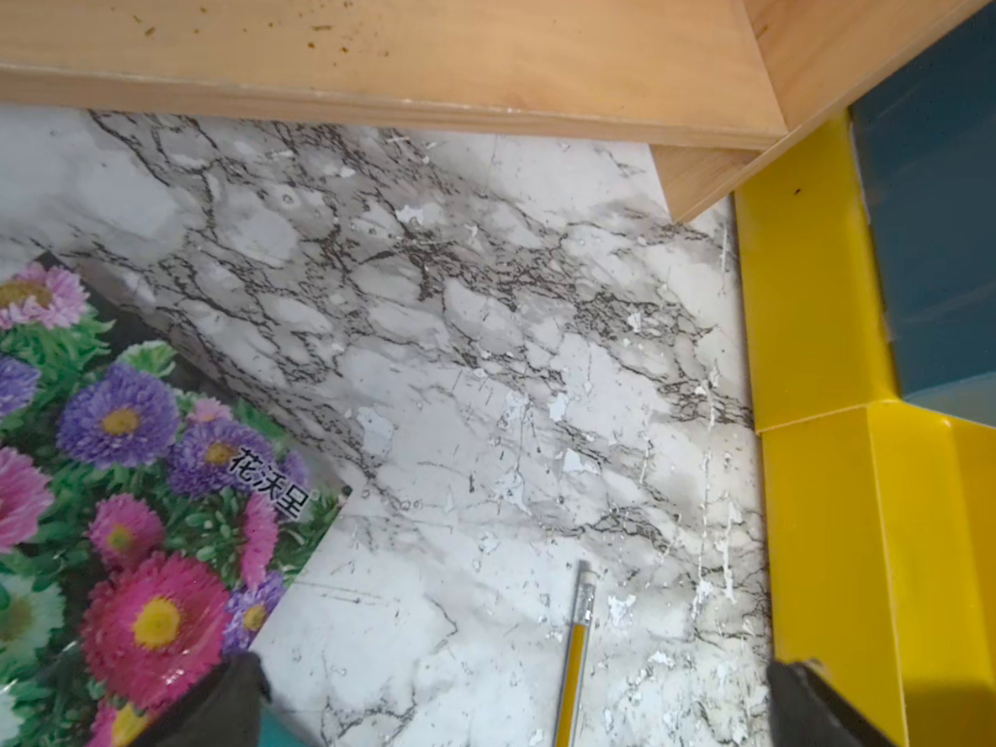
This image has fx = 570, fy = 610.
Operator: Relative to the gripper, is the gold pencil on the left? (yes/no)
Robot: no
Operator: In the direction the gripper is pointing, how far off is the gold pencil? Answer in a sentence.
Robot: In the pointing direction, the distance still to close between the jaws and the gold pencil is 11.2 cm.
